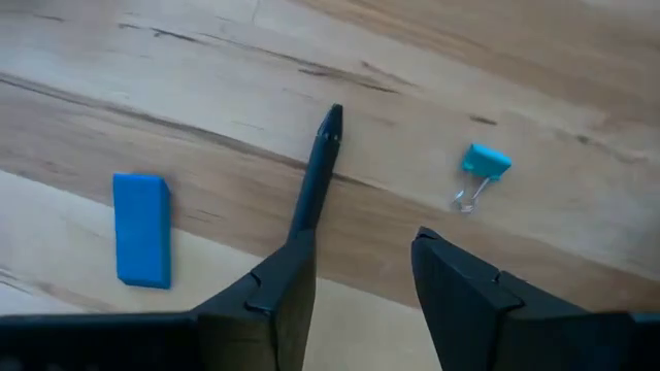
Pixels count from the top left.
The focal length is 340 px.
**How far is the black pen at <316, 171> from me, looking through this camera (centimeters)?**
roughly 12.5 centimeters

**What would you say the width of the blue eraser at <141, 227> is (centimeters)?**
roughly 2.1 centimeters

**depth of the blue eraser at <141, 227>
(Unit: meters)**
roughly 0.135 meters

